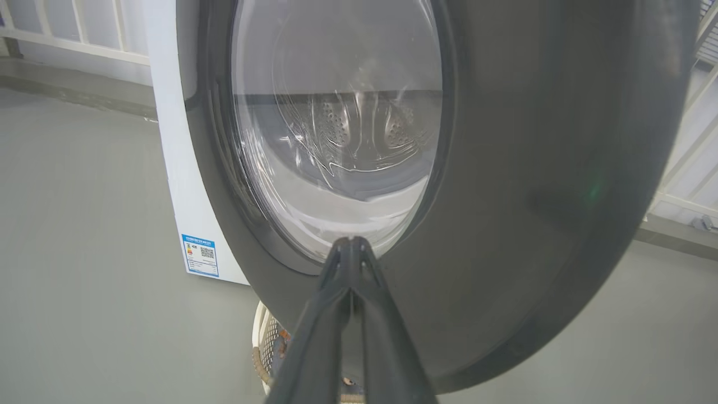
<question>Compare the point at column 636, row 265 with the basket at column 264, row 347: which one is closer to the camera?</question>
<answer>basket at column 264, row 347</answer>
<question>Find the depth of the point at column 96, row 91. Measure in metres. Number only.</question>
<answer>1.074</answer>
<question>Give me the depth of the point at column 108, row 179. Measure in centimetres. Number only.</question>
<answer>80.8</answer>
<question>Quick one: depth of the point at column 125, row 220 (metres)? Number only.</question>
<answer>0.692</answer>
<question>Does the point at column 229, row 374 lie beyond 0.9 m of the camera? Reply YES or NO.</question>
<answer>NO</answer>
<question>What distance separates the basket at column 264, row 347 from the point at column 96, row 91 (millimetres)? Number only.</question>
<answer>1293</answer>
